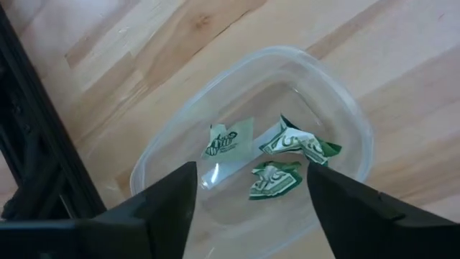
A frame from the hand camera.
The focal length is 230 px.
point-to-point distance the surface at (254, 178)–the surface at (61, 20): 27 centimetres
point-to-point distance the surface at (159, 238)–the surface at (415, 54): 18 centimetres
point-to-point distance the surface at (96, 135)–the surface at (379, 61): 28 centimetres
distance from camera to the surface at (159, 238): 7 centimetres
estimated depth of the surface at (415, 54): 15 centimetres
